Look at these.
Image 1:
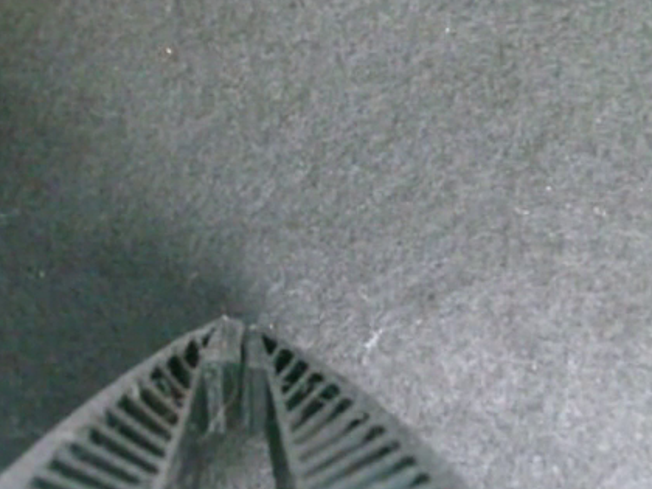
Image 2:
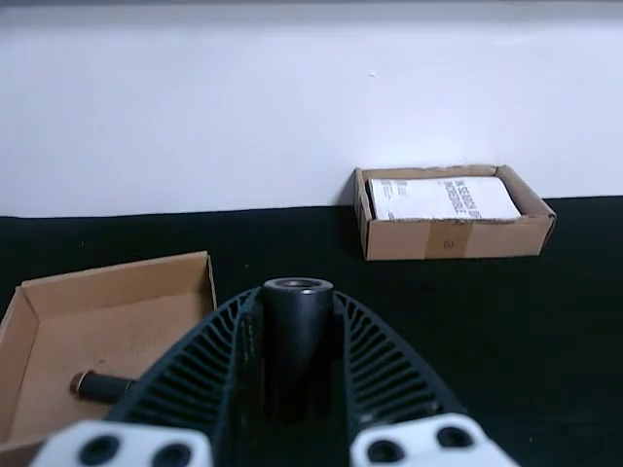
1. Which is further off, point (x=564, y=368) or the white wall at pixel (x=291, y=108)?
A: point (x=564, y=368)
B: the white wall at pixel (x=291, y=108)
B
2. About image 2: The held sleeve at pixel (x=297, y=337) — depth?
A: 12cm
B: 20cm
A
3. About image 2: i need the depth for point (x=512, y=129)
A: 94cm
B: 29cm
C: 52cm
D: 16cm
C
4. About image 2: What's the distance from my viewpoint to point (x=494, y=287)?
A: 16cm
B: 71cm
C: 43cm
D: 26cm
C
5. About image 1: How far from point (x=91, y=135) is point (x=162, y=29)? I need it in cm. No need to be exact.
3cm.
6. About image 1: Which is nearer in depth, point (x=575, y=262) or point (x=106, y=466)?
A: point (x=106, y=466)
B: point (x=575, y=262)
A
